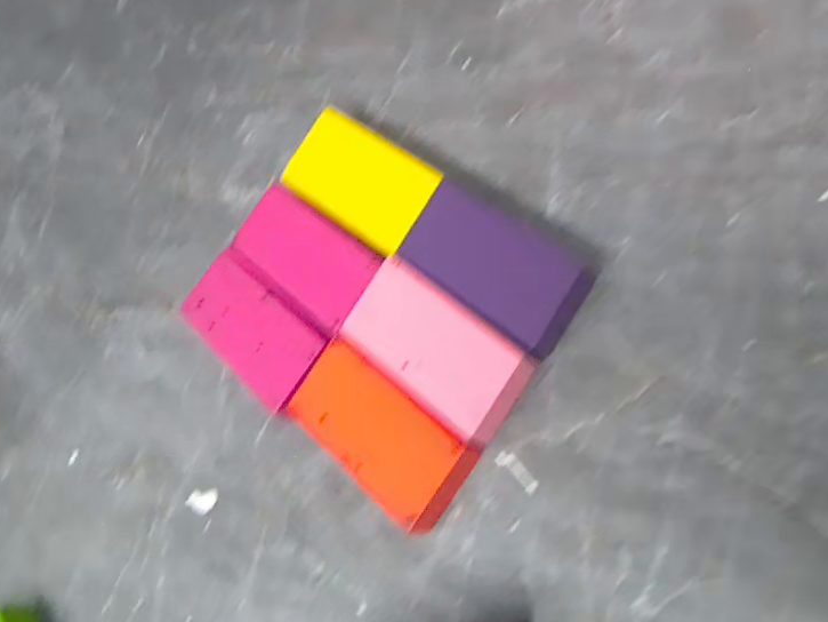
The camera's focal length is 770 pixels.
**Question:** How long is the slab at pixel [483, 253] please?
**Answer:** 0.062 metres

